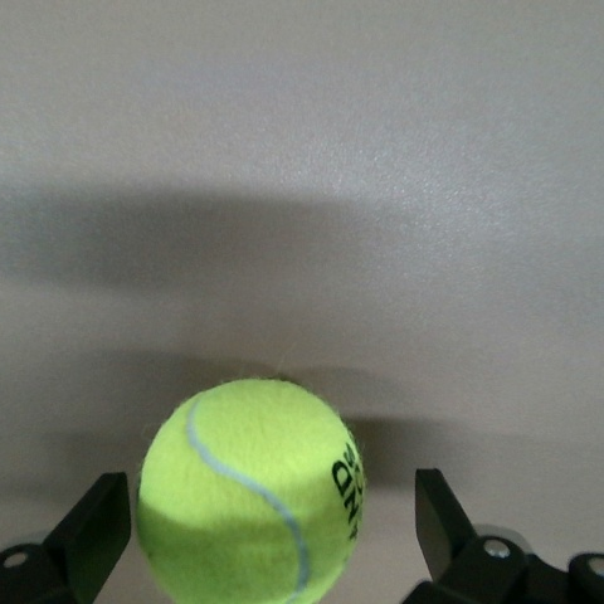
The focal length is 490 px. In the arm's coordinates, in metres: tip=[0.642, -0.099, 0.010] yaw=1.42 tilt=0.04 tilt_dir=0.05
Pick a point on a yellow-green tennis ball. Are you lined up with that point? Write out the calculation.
Yellow-green tennis ball: pixel (249, 500)
Spot straight below the gripper: (272, 481)
Gap right in the image ≈ -0.003 m
Gap up in the image ≈ 0.019 m (as if seen from straight overhead; perspective puts the point's pixel below the landing spot)
Image right, in the arm's axes = (cos(yaw), sin(yaw)) = (cos(1.42), sin(1.42)) = (0.150, 0.989)
Image up, in the arm's axes = (-sin(yaw), cos(yaw)) = (-0.989, 0.150)
Move = gap right · image right + gap up · image up = -0.003 · (0.150, 0.989) + 0.019 · (-0.989, 0.150) = (-0.019, 0.000) m
Goal = tip + move = (0.642, -0.099) + (-0.019, 0.000) = (0.623, -0.099) m
Length of the move = √((-0.019)² + 0.000²) = 0.019 m
Lined up (within 0.02 m)? 0.019 < 0.02, so yes
